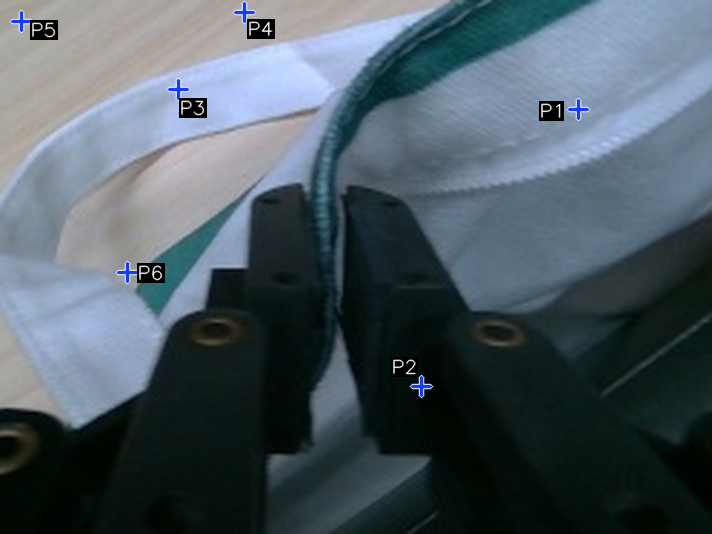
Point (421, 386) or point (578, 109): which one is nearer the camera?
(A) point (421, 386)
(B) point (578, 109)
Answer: (A)
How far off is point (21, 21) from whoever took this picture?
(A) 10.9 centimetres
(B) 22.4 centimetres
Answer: (B)
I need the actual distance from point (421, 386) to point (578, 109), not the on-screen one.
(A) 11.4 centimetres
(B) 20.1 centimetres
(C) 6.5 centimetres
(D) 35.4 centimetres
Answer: (C)
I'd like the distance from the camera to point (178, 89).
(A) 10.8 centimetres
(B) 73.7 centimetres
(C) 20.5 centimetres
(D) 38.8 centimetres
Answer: (C)
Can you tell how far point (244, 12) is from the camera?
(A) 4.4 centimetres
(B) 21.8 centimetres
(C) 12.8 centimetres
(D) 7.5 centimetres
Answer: (B)
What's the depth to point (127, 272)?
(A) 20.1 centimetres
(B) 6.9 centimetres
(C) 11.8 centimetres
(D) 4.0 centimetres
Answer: (A)
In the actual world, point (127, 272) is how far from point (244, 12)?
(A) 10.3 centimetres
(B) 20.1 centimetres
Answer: (A)
